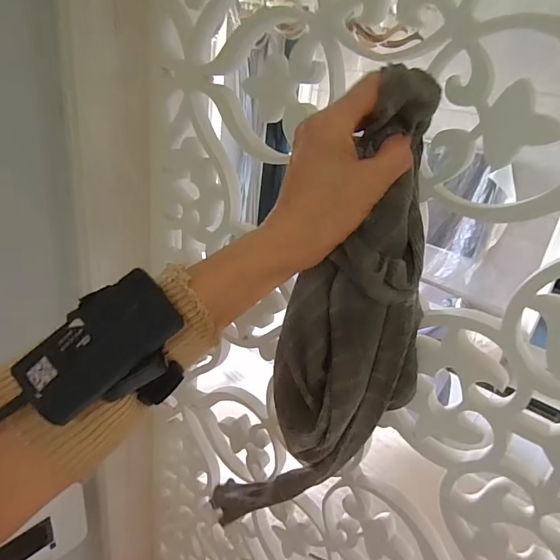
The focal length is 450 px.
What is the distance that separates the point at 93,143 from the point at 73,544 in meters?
0.588

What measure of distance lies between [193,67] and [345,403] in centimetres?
35.2

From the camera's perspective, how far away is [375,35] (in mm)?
328

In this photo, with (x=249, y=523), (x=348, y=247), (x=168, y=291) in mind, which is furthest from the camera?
(x=249, y=523)

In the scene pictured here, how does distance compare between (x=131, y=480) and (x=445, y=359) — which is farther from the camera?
(x=131, y=480)

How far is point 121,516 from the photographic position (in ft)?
2.379

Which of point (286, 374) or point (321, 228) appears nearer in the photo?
point (321, 228)

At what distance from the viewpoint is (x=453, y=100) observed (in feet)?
0.985

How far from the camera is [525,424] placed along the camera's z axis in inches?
12.86

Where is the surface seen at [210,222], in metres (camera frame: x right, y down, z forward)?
(-0.075, -0.062, 0.486)

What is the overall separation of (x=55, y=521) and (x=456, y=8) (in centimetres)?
76.3

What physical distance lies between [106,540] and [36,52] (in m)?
0.705

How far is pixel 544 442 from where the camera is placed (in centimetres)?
32.0

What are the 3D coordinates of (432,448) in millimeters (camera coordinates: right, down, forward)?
(131, 144, 383)

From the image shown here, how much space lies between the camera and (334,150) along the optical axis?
0.847ft

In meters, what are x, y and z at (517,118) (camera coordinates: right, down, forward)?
(0.149, -0.101, 0.280)

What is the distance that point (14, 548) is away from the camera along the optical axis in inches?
23.31

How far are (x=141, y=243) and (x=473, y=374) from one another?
39.7 centimetres

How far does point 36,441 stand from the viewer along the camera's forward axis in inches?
8.06

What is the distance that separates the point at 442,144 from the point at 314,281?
0.132 metres

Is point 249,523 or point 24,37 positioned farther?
point 249,523

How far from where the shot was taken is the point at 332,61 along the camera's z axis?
0.347m

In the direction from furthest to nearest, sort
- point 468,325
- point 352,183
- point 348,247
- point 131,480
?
point 131,480
point 468,325
point 348,247
point 352,183
